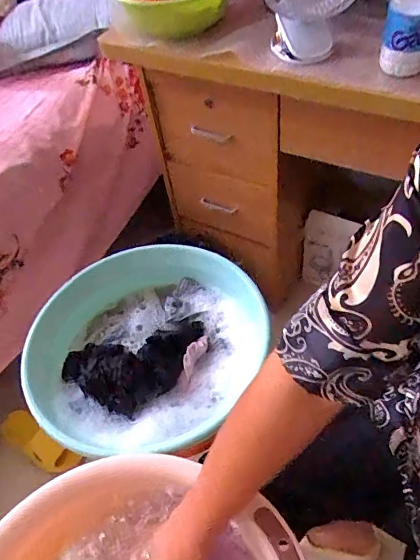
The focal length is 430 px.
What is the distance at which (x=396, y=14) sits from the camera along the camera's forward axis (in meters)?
0.635

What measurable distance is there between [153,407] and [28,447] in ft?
2.165

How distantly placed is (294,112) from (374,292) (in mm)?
573

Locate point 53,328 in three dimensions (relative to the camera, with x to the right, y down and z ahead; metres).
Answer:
(-0.247, 0.081, 0.700)

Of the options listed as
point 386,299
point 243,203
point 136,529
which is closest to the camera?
point 386,299

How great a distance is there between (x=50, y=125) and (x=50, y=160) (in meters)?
0.107

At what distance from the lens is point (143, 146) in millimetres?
1335

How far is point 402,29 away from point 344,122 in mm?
165

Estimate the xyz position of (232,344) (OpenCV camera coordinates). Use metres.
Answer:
(0.036, 0.102, 0.655)

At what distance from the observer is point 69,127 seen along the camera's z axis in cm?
114.0

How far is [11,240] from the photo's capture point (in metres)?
1.022

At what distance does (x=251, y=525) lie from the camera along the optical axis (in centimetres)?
45.1

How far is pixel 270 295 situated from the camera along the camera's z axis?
1.276 m

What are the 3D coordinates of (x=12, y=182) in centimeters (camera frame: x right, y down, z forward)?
(-42.8, -20.7, 100.0)

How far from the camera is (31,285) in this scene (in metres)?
1.072

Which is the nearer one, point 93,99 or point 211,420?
point 211,420

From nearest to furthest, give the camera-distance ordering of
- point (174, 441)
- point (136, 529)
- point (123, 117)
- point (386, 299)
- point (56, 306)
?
point (386, 299) → point (136, 529) → point (174, 441) → point (56, 306) → point (123, 117)

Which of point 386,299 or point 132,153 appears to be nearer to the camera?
point 386,299

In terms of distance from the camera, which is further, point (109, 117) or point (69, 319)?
point (109, 117)

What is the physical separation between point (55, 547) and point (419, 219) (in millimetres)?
516

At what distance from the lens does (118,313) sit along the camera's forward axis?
0.740 meters

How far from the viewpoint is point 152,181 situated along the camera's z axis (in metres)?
1.437

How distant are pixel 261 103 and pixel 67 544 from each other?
0.834m
